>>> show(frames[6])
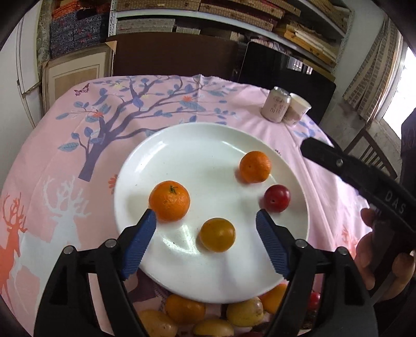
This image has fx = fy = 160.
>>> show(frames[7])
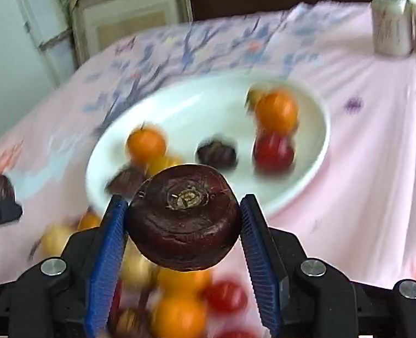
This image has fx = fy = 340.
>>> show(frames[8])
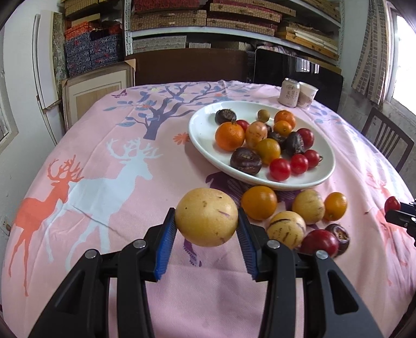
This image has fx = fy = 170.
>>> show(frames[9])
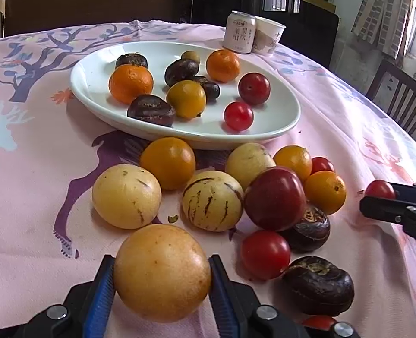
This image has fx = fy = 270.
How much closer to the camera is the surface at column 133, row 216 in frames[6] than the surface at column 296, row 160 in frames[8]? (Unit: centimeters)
5.4
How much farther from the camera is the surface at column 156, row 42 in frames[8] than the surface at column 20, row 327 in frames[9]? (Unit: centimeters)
85.1
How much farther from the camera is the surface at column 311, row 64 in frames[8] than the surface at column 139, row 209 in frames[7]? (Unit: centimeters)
86.6
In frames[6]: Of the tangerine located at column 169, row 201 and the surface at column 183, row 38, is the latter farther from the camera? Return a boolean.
True
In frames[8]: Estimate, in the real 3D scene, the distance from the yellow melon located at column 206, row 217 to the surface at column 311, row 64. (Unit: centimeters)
152.4
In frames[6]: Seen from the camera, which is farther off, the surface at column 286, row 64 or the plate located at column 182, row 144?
surface at column 286, row 64
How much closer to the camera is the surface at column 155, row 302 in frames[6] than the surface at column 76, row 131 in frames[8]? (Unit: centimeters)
17.5
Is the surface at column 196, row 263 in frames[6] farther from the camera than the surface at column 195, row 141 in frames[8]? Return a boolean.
False
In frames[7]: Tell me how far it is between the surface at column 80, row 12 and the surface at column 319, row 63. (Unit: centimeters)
138.7
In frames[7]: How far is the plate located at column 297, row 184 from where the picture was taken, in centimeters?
25.8
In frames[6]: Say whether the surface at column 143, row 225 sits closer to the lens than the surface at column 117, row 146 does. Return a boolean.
True
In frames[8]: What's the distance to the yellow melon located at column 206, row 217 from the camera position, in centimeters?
9.6
